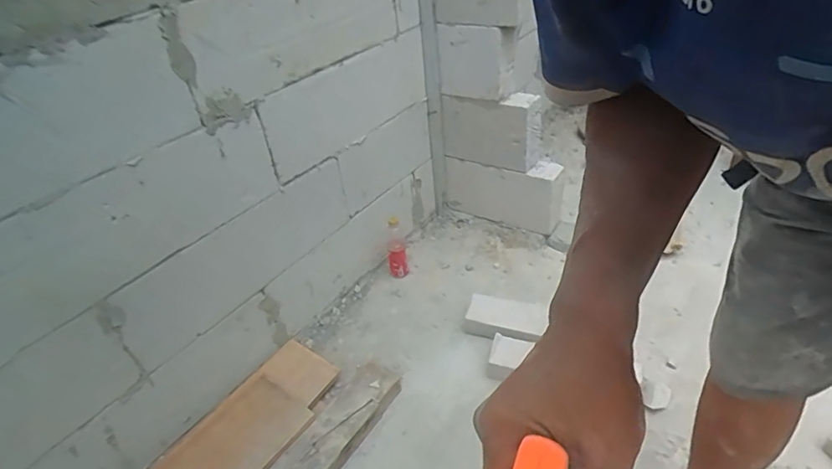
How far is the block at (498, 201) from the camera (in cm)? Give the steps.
Edges: (446, 195), (562, 198)
True size ≈ 36.3 cm
Size in pixels = sqrt((562 - 446)^2 + (198 - 195)^2) = 116 px
Focal length ≈ 500 px
Distance from the camera = focal length * true size / size in pixels = 500 * 36.3 / 116 = 156.5 cm
